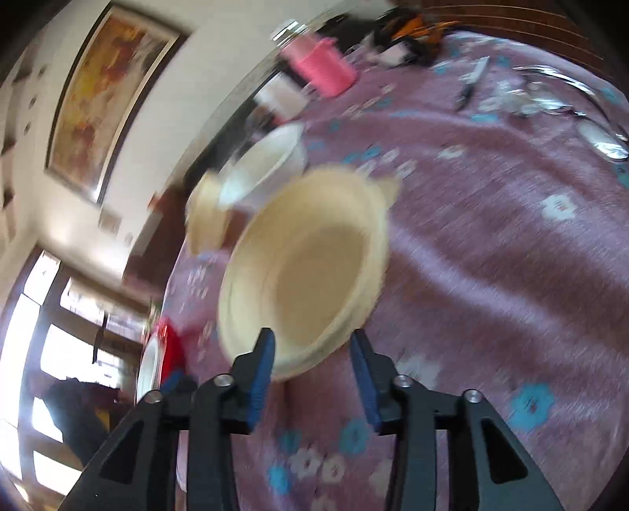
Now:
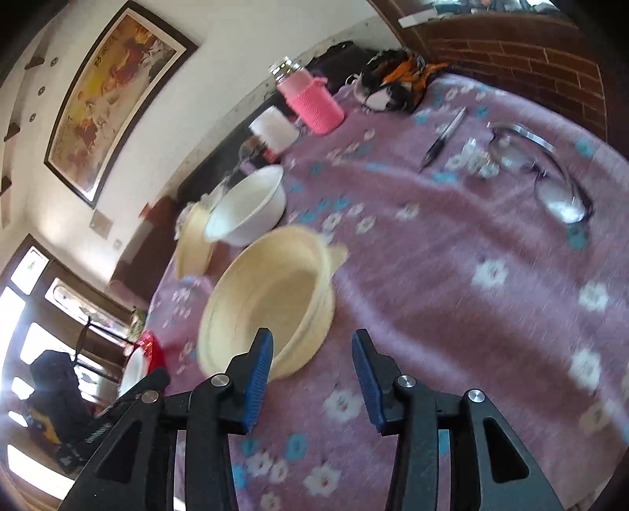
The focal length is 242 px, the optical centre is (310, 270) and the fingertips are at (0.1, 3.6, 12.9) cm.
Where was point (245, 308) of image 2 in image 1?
[269, 278]
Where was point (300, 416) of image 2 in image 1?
[355, 398]
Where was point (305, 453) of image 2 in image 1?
[366, 444]
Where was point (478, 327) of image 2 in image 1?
[561, 264]
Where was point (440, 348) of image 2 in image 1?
[523, 294]
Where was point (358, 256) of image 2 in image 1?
[404, 202]
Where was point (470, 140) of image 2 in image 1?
[500, 85]
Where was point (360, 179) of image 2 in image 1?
[388, 127]
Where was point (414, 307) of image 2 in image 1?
[486, 248]
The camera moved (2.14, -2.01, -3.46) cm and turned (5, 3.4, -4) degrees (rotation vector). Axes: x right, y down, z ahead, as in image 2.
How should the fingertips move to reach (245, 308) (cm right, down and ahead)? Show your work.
Match in image 1: (269, 278)
Lens distortion: too large to triangulate
Depth by eye ≈ 24.4 cm
Right of the camera ≈ -6.8 cm
Down from the camera ≈ 3.9 cm
From the fingertips = (right, down, depth) - fingertips = (-6.8, 3.9, 24.4) - (0.1, 3.6, 12.9) = (-6.9, 0.3, 11.5) cm
If I closed now, would that point be between the fingertips? no
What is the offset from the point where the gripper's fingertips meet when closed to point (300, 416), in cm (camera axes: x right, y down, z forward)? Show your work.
Match in image 1: (355, 398)
Lens distortion: too large to triangulate
Depth by eye ≈ 15.4 cm
Right of the camera ≈ -0.7 cm
Down from the camera ≈ 10.6 cm
From the fingertips = (right, down, depth) - fingertips = (-0.7, 10.6, 15.4) - (0.1, 3.6, 12.9) = (-0.8, 7.0, 2.5) cm
If I closed now, would that point be between the fingertips? no
